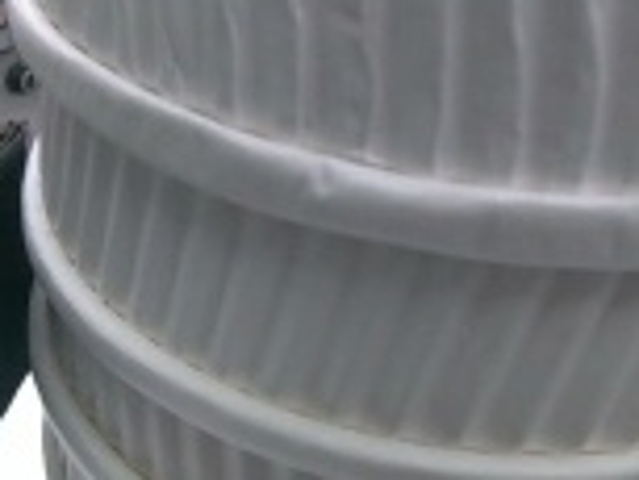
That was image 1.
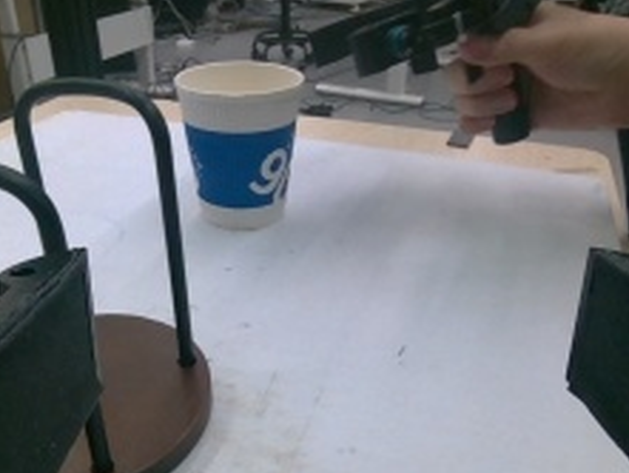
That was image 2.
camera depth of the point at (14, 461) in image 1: 316 millimetres.
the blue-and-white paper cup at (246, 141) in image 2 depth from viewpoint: 374 millimetres.
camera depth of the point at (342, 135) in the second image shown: 572 millimetres.
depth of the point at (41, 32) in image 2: 2048 millimetres.
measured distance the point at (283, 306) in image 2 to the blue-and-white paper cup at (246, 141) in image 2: 107 millimetres.
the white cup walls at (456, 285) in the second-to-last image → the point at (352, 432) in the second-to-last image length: 12 millimetres.
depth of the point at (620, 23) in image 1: 43 millimetres.
